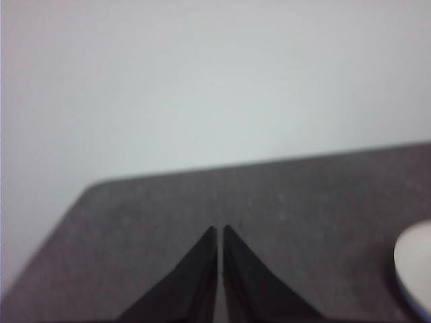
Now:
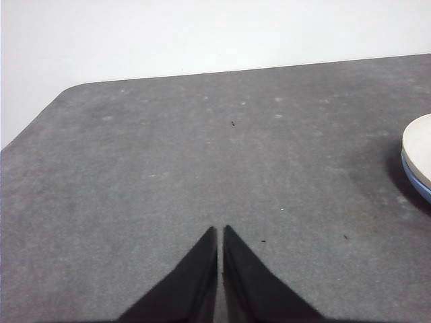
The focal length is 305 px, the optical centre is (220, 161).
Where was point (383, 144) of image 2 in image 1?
[380, 249]
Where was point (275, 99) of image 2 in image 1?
[278, 197]
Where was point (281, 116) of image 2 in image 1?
[284, 216]
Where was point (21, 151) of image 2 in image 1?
[48, 259]
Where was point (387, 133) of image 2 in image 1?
[383, 237]
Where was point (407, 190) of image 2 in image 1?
[404, 303]
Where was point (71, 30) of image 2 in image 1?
[96, 138]
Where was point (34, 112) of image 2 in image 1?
[57, 208]
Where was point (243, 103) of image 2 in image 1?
[249, 202]
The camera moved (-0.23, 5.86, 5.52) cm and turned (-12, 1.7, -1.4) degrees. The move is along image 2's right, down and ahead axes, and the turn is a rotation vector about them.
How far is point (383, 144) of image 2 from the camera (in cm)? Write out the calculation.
Match in image 1: (380, 249)
Lens distortion: small
Without the rotation = (380, 249) rotated by (12, -1.7, 1.4) degrees = (362, 186)
Parallax in y = 186 - 144 = 42 px
Pixels from centre = 186 - 161 = 25 px
Depth = (focal length * move down - pixels from centre * move ahead) / parallax = (305 * 5.86 - 25 * 5.52) / 42 = (1787.3 - 138) / 42 = 1649.3 / 42 = 39.3 cm
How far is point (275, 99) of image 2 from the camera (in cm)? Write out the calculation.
Match in image 1: (278, 197)
Lens distortion: small
Without the rotation = (278, 197) rotated by (12, -1.7, 1.4) degrees = (268, 134)
Parallax in y = 134 - 99 = 35 px
Pixels from centre = 134 - 161 = -27 px
Depth = (focal length * move down - pixels from centre * move ahead) / parallax = (305 * 5.86 - (-27) * 5.52) / 35 = (1787.3 - (-149.04)) / 35 = 1936.34 / 35 = 55.3 cm
